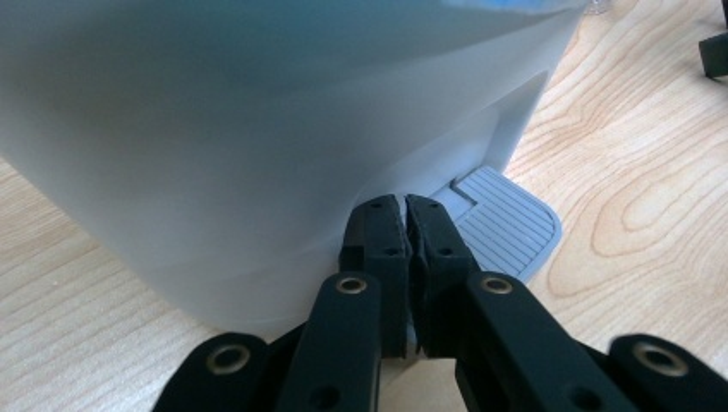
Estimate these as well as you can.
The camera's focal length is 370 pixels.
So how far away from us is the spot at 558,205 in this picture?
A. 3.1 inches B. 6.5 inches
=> B. 6.5 inches
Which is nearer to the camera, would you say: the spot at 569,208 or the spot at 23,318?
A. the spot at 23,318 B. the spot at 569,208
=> A. the spot at 23,318
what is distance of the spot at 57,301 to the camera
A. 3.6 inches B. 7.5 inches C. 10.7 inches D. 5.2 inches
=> D. 5.2 inches
